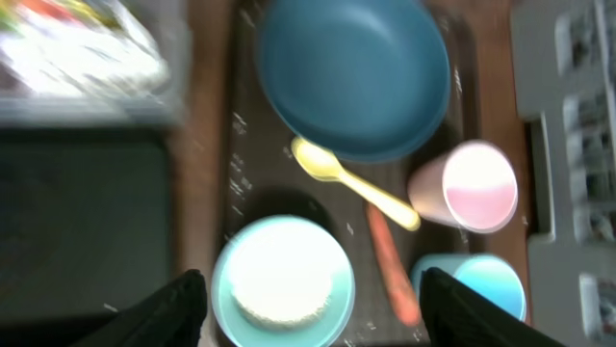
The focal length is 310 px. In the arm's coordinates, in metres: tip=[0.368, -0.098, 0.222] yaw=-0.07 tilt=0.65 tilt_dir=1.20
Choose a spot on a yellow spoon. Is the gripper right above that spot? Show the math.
Yellow spoon: at (318, 160)
Where the gripper would land: (259, 242)
Error right in the picture ≈ 0.057 m
Error up in the picture ≈ 0.083 m
Picture right, in the arm's axes = (cos(yaw), sin(yaw)) = (cos(-0.07), sin(-0.07)) = (0.998, -0.070)
Picture up, in the arm's axes = (-sin(yaw), cos(yaw)) = (0.070, 0.998)
Move = error right × picture right + error up × picture up = 0.057 × (0.998, -0.070) + 0.083 × (0.070, 0.998) = (0.063, 0.079) m
Target = tip + move = (0.368, -0.098) + (0.063, 0.079) = (0.431, -0.019) m
Length of the move = √(0.063² + 0.079²) = 0.101 m
Lined up (within 0.02 m)? 0.101 ≥ 0.02, so no
